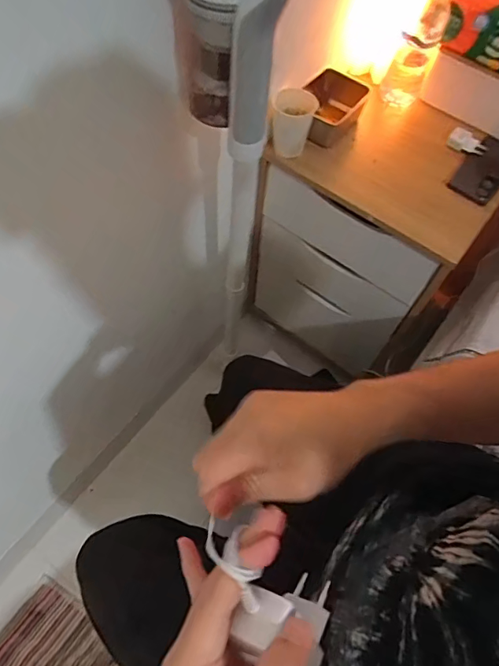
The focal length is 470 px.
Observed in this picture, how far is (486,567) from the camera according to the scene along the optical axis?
34.9 centimetres

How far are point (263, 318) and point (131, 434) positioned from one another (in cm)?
44.8

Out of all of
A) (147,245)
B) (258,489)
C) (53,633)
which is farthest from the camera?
(53,633)

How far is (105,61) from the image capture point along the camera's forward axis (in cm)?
57.1

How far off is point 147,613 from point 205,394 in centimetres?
65.2

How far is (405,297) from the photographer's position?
34.05 inches

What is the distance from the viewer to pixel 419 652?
0.349 meters

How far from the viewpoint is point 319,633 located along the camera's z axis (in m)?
0.284

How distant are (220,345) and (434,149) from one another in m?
0.616

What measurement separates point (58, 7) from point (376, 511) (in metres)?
0.689

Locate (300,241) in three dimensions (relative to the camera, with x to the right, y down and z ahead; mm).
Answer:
(104, -188, 965)

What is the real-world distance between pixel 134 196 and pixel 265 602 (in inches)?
25.71

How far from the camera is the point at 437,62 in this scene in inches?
31.94

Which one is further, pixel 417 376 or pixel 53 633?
pixel 53 633

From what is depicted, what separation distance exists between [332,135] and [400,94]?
197 mm

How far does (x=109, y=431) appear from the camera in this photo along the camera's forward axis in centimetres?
102.3

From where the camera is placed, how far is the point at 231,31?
46.9 centimetres

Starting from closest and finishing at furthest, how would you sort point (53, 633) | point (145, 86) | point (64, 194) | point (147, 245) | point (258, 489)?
point (258, 489) < point (145, 86) < point (64, 194) < point (147, 245) < point (53, 633)

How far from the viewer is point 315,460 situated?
0.324 m

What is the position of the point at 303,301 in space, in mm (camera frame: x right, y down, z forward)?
(127, -73, 1108)

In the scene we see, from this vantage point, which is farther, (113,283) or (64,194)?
(113,283)

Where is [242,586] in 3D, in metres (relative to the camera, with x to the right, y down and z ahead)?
(-0.004, 0.137, 0.255)

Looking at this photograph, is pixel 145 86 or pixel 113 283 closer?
pixel 145 86
